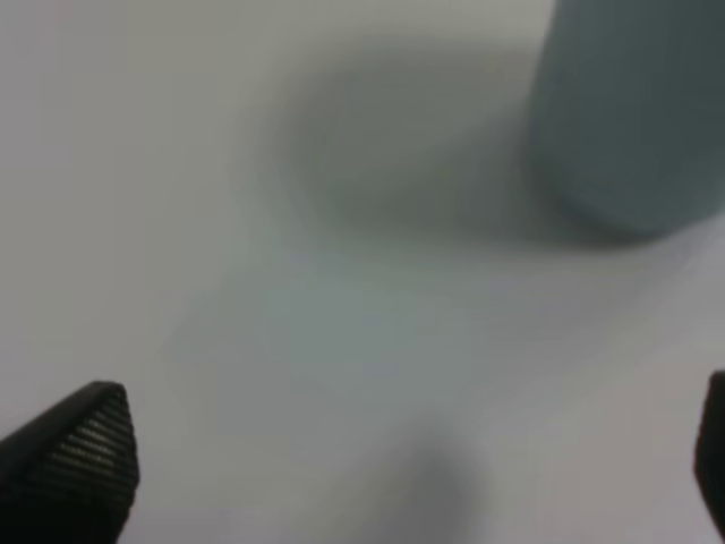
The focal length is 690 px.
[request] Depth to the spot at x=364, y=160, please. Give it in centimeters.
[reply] ~21.2 centimeters
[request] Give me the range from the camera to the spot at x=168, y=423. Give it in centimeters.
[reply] ~17.8 centimeters
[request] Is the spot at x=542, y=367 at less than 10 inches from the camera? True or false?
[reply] true
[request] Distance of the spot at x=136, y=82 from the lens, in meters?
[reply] ~0.230 meters
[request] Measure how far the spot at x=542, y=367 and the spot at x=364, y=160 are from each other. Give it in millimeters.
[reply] ~81 millimeters
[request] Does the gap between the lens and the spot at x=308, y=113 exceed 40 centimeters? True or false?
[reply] false
